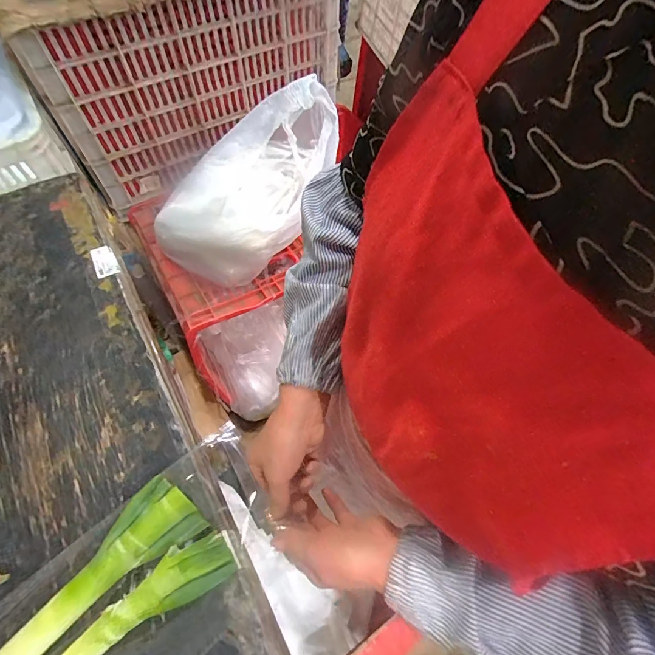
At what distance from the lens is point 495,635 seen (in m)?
0.259

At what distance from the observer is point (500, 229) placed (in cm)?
15.4

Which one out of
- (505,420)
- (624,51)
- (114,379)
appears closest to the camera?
(624,51)

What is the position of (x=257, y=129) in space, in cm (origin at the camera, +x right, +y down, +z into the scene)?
(-14.8, -42.1, 77.3)

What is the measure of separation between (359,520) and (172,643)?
20.2 cm

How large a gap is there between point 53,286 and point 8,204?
0.599 ft

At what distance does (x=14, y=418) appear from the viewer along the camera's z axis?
0.440 metres

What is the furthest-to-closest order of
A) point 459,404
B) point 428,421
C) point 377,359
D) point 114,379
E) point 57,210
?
point 57,210, point 114,379, point 377,359, point 428,421, point 459,404

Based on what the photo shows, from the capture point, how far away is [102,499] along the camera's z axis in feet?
1.297

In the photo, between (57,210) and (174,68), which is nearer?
(57,210)

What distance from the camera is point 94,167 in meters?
0.776

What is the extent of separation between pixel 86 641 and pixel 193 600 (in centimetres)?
9.3

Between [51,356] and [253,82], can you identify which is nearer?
[51,356]

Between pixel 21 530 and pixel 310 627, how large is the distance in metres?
0.571

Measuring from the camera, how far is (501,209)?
0.498 feet

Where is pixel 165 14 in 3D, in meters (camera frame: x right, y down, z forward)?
(-0.294, -0.567, 0.661)

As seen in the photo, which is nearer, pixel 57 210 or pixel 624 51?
pixel 624 51

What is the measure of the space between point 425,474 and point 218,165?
75.0 cm

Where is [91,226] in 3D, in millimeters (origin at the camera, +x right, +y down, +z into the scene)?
(-378, -161, 583)

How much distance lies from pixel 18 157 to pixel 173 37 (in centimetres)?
36.9

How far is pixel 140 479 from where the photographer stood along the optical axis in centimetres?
40.7

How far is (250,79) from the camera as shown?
2.728ft

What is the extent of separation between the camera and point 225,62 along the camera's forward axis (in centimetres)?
76.9
